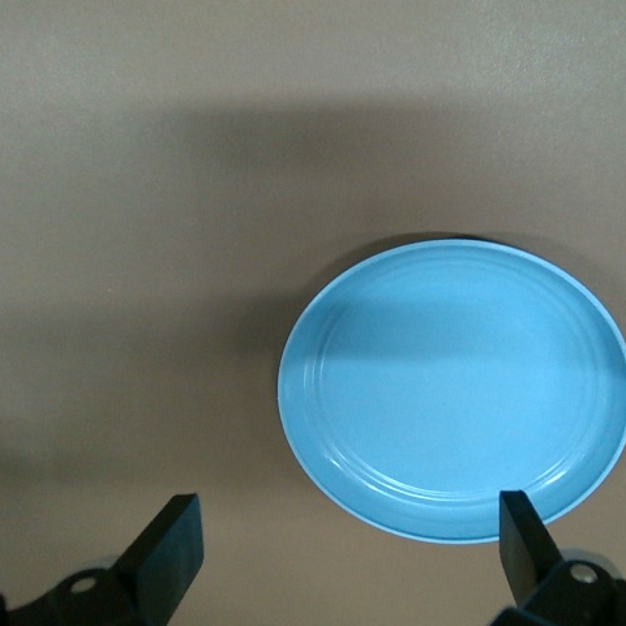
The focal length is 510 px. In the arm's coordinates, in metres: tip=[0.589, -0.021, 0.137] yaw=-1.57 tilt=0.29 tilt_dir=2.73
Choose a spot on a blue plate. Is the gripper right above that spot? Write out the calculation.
Blue plate: pixel (455, 372)
Where the gripper would land: (391, 332)
Offset right in the image ≈ 0.037 m
Offset up in the image ≈ -0.024 m
Image right, in the arm's axes = (cos(yaw), sin(yaw)) = (cos(-1.57), sin(-1.57)) = (0.001, -1.000)
Image up, in the arm's axes = (-sin(yaw), cos(yaw)) = (1.000, 0.001)
Move = offset right * image right + offset up * image up = 0.037 * (0.001, -1.000) + (-0.024) * (1.000, 0.001) = (-0.024, -0.037) m
Goal = tip + move = (0.589, -0.021) + (-0.024, -0.037) = (0.565, -0.058) m
Distance to move = sqrt((-0.024)^2 + (-0.037)^2) = 0.044 m
Lined up (within 0.02 m)? 0.044 >= 0.02, so no
